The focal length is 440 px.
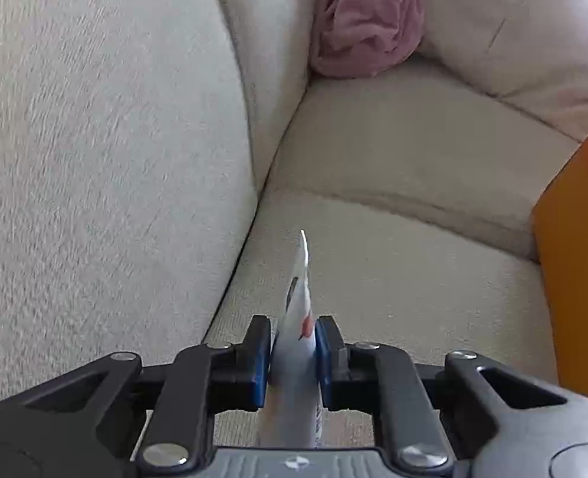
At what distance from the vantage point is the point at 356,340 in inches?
10.92

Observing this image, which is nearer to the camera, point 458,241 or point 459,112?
point 458,241

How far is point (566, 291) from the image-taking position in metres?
0.277

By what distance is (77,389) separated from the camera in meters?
0.080

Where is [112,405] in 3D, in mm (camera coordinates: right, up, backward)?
(-34, -32, -74)

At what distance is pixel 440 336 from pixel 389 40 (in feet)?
1.054

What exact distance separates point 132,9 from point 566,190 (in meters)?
0.317

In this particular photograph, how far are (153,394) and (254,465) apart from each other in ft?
0.135

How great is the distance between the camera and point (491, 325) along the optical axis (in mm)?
294

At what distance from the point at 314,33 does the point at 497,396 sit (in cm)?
42.2

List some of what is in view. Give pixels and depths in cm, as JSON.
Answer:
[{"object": "pale cushion", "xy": [518, 5], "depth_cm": 43.7}]

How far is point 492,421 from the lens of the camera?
0.067m

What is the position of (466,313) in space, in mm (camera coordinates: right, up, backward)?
(124, -54, -299)

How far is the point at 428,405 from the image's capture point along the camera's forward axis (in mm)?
79

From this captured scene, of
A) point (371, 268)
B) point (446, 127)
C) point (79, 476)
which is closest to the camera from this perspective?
point (79, 476)

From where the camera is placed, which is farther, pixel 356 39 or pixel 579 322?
pixel 356 39

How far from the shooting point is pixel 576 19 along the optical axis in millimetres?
443

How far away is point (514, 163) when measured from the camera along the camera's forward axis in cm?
39.8
